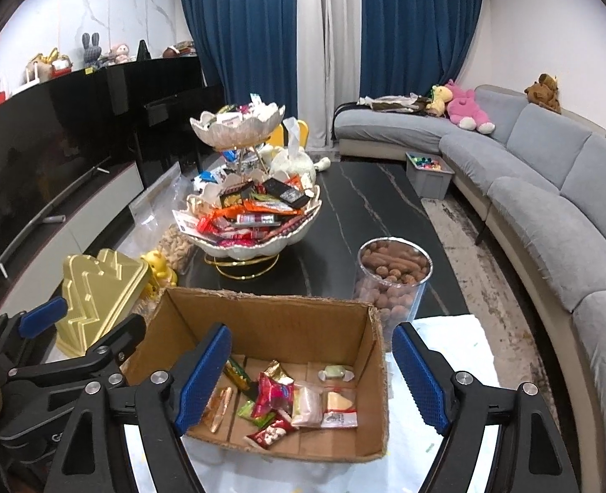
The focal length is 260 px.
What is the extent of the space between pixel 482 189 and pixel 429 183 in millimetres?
451

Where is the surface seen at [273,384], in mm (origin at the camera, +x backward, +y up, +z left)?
(-266, -159, 35)

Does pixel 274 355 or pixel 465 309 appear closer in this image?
pixel 274 355

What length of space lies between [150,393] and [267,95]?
252.0cm

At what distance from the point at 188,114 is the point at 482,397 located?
215.0 cm

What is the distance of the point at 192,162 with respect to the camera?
2.12m

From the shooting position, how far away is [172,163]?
1.84 m

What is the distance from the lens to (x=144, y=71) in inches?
50.62

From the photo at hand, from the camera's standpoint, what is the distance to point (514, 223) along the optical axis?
735 mm

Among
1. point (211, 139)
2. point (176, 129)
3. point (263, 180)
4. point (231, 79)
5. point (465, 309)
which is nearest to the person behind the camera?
point (465, 309)

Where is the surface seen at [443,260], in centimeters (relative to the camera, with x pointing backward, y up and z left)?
(-49.3, -2.8, -30.3)

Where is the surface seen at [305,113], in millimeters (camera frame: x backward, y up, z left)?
(-2182, 1248, -11)

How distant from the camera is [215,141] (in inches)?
17.01

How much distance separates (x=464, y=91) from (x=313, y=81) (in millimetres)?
1505

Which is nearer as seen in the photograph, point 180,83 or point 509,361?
point 509,361

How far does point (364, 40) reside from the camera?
5.707 ft

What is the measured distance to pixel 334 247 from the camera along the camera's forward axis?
0.54 meters

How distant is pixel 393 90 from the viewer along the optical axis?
201.0cm

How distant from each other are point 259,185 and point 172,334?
0.35 meters

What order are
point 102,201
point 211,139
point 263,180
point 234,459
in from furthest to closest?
point 102,201
point 263,180
point 211,139
point 234,459

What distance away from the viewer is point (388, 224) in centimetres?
60.1

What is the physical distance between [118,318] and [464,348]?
0.52m

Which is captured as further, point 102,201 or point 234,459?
point 102,201
